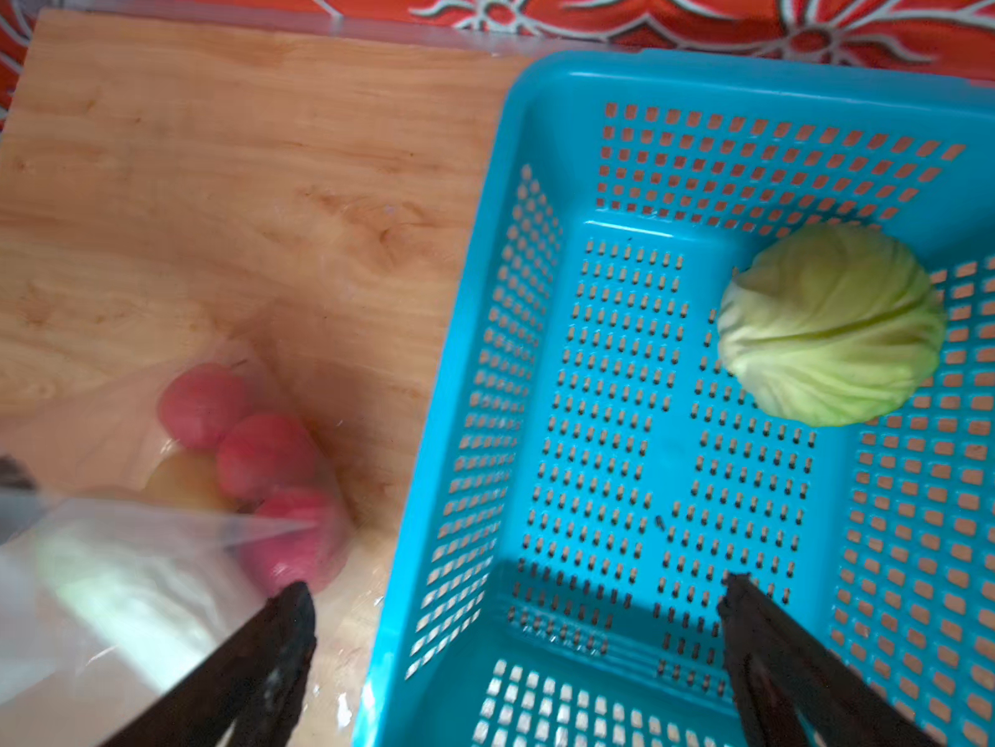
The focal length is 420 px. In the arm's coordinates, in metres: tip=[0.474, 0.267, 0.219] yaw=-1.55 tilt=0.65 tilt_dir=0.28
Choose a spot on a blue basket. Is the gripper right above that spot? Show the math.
Blue basket: at (609, 480)
Where the gripper would land: (568, 485)
Gap right in the image ≈ 0.028 m
Gap up in the image ≈ 0.002 m
Image right, in the arm's axes = (cos(yaw), sin(yaw)) = (cos(-1.55), sin(-1.55)) = (0.021, -1.000)
Image up, in the arm's axes = (-sin(yaw), cos(yaw)) = (1.000, 0.021)
Move = gap right · image right + gap up · image up = 0.028 · (0.021, -1.000) + 0.002 · (1.000, 0.021) = (0.003, -0.028) m
Goal = tip + move = (0.474, 0.267) + (0.003, -0.028) = (0.477, 0.239) m
Length of the move = √(0.003² + (-0.028)²) = 0.028 m
Lined up (within 0.02 m)? 0.028 ≥ 0.02, so no
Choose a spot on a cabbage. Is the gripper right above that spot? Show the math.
Cabbage: at (833, 320)
Where the gripper would land: (568, 485)
Gap right in the image ≈ 0.132 m
Gap up in the image ≈ 0.082 m
Image right, in the arm's axes = (cos(yaw), sin(yaw)) = (cos(-1.55), sin(-1.55)) = (0.021, -1.000)
Image up, in the arm's axes = (-sin(yaw), cos(yaw)) = (1.000, 0.021)
Move = gap right · image right + gap up · image up = 0.132 · (0.021, -1.000) + 0.082 · (1.000, 0.021) = (0.085, -0.130) m
Goal = tip + move = (0.474, 0.267) + (0.085, -0.130) = (0.559, 0.137) m
Length of the move = √(0.085² + (-0.130)²) = 0.155 m
Lined up (within 0.02 m)? 0.155 ≥ 0.02, so no
